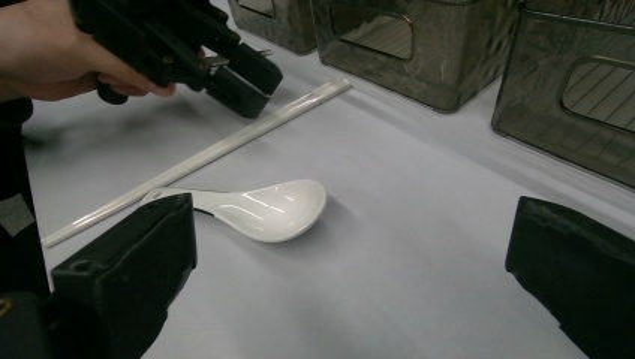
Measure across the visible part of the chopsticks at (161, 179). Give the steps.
True size ≈ 25.5 cm
Edges: (42, 244), (347, 80)
Size in the image = √((347 - 42)² + (244 - 80)²) = 346 px
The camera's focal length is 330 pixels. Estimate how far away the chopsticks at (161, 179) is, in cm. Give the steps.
Distance from the camera = focal length × true size / size in the image = 330 × 25.5 / 346 = 24.3 cm
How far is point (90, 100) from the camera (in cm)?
35.5
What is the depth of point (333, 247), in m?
0.175
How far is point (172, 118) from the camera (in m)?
0.297
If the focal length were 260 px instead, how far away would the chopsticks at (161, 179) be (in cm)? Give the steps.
Distance from the camera = focal length × true size / size in the image = 260 × 25.5 / 346 = 19.2 cm
